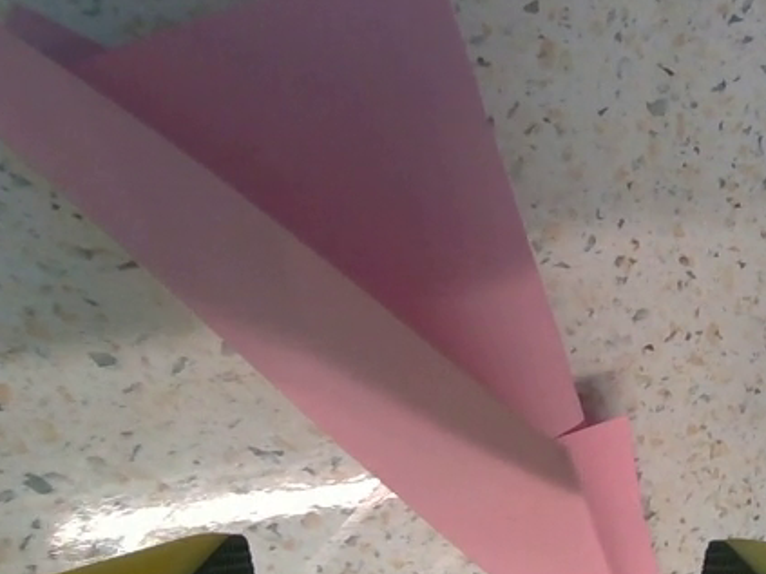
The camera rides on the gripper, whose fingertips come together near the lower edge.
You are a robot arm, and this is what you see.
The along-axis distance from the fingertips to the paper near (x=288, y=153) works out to 0.055 m.
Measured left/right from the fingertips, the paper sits 0.034 m to the left.
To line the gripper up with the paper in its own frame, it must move 0.041 m up.
